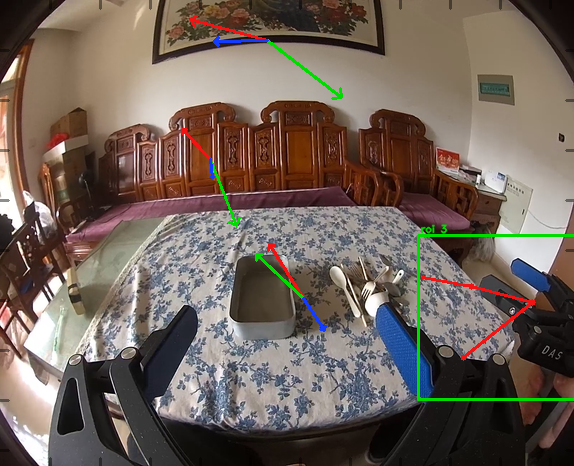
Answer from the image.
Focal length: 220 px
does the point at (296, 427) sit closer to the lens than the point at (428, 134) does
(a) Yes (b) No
(a)
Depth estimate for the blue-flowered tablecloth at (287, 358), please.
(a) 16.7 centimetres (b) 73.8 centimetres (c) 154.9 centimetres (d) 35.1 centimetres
(d)
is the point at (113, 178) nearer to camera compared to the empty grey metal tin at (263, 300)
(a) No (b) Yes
(a)
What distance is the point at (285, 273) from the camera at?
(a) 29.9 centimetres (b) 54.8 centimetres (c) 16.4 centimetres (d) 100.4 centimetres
(b)
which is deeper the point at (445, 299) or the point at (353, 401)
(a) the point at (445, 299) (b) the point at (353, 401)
(a)
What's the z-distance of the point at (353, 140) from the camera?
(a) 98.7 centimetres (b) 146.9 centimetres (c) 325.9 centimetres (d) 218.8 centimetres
(b)
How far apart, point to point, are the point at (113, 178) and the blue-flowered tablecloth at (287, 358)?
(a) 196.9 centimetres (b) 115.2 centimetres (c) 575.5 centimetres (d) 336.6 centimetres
(a)
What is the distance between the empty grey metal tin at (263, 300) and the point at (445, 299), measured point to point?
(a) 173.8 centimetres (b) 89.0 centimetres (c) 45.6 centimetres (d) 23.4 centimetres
(c)
